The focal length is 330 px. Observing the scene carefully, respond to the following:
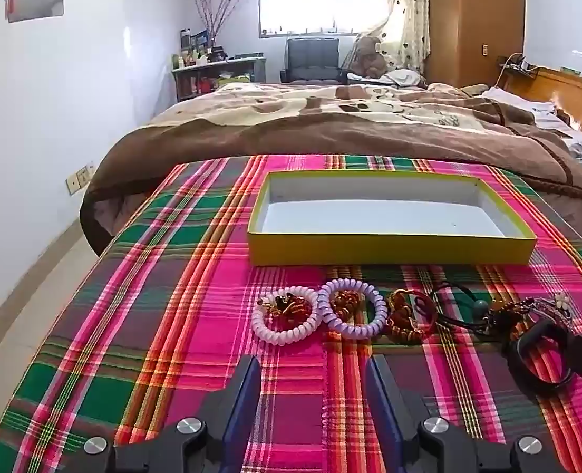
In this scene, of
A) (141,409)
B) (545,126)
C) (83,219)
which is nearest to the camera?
(141,409)

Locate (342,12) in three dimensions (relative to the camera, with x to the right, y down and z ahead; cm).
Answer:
(42.9, -212.4, 248.9)

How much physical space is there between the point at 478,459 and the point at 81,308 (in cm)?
30.5

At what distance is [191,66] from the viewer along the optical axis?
2424 mm

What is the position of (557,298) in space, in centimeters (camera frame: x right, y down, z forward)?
(22.9, 4.5, 20.6)

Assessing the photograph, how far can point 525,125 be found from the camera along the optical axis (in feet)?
3.67

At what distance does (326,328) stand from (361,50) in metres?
2.88

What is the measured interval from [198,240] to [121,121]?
6.408 feet

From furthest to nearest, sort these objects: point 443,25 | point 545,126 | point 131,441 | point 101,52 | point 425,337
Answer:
1. point 443,25
2. point 101,52
3. point 545,126
4. point 425,337
5. point 131,441

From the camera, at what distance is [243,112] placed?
998 mm

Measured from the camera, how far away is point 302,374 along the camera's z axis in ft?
0.62

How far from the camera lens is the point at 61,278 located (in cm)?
120.1

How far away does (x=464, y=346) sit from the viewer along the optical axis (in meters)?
0.20

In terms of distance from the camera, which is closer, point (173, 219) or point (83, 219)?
point (173, 219)

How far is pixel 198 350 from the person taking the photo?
0.21 m

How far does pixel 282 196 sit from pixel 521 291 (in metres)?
0.29

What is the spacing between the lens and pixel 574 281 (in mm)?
239

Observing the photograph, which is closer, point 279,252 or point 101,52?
point 279,252

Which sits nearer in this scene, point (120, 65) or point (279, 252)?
point (279, 252)

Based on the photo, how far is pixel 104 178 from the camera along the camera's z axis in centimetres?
82.3

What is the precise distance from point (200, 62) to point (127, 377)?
289.8 cm

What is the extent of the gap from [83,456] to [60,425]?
156 mm

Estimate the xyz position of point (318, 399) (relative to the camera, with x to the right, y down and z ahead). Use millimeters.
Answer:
(15, 95, 173)
